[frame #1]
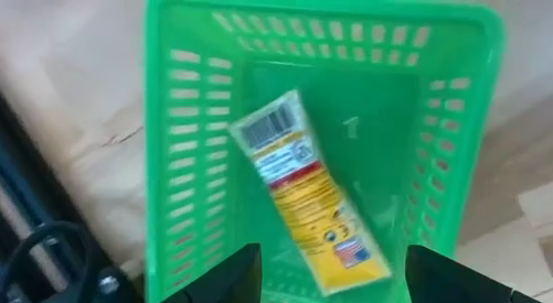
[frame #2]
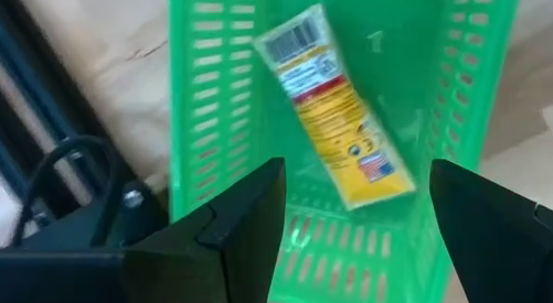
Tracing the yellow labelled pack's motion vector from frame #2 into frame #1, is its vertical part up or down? down
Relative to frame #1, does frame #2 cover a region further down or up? down
